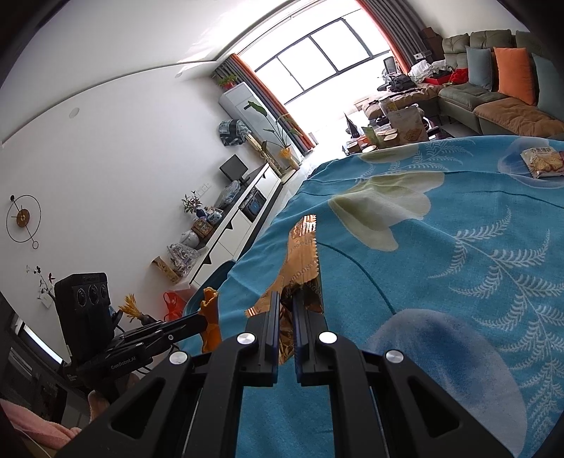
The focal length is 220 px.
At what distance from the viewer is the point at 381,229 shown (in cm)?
20.5

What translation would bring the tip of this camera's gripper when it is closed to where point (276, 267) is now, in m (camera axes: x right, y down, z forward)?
(-0.011, -0.006, 0.147)

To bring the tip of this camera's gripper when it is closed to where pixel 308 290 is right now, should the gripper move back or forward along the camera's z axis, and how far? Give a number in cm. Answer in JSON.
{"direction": "back", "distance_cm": 2.3}

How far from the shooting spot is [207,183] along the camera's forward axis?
92.91 inches

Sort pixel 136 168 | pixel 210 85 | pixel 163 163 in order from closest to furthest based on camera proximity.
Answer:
pixel 136 168 → pixel 163 163 → pixel 210 85

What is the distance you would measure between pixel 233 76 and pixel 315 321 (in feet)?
12.415

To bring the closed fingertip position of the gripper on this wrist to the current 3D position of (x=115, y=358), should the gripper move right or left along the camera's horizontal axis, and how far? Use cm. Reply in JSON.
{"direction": "left", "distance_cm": 12.8}

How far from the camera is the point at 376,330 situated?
14.0cm

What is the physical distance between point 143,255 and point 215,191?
3.850 ft

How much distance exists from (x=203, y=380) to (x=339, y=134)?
3826 mm

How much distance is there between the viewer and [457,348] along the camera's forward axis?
3.59 inches

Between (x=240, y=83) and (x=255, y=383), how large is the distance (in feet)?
11.967

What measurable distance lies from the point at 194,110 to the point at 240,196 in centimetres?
160.0

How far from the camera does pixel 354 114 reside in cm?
355.1

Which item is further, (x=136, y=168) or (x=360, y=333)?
(x=136, y=168)

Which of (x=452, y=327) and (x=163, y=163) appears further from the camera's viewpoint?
(x=163, y=163)

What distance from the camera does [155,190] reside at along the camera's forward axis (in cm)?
181.4

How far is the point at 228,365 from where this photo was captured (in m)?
0.061

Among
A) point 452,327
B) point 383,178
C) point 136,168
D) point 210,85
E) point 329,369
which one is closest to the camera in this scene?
point 329,369

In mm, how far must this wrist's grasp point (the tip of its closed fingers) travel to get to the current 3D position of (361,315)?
69

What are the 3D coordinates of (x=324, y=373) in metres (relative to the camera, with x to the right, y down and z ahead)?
(0.013, 0.043, 0.061)

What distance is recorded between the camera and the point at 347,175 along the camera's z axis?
13.11 inches

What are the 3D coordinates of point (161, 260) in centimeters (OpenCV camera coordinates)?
(-104.7, 14.3, 164.4)

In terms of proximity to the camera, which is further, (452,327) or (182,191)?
(182,191)

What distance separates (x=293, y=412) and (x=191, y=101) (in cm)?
342.6

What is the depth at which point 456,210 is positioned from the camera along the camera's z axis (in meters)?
0.158

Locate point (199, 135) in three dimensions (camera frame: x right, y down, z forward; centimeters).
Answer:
(-110.8, -141.5, 242.0)
